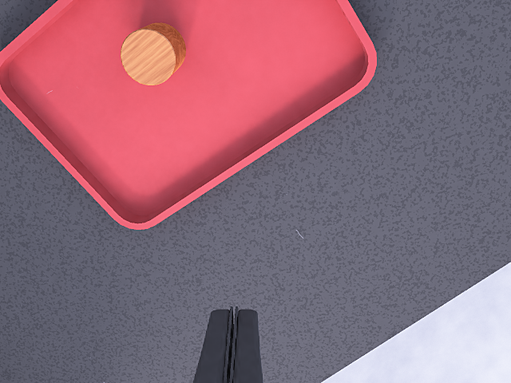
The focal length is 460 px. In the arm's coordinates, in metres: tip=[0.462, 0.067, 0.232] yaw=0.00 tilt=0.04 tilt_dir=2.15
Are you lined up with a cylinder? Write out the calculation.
Cylinder: pixel (152, 53)
Where the gripper would land: (258, 115)
Gap right in the picture ~ -0.060 m
Gap up in the picture ~ 0.047 m
Picture right, in the arm's axes = (cos(yaw), sin(yaw)) = (cos(0.00), sin(0.00)) = (1.000, 0.000)
Picture up, in the arm's axes = (-sin(yaw), cos(yaw)) = (0.000, 1.000)
Move = gap right * picture right + gap up * picture up = -0.060 * (1.000, 0.000) + 0.047 * (0.000, 1.000) = (-0.060, 0.047) m
Target = tip + move = (0.462, 0.067) + (-0.060, 0.047) = (0.402, 0.114) m
Length of the move = sqrt((-0.060)**2 + 0.047**2) = 0.076 m
Lined up (within 0.02 m)? 0.076 >= 0.02, so no
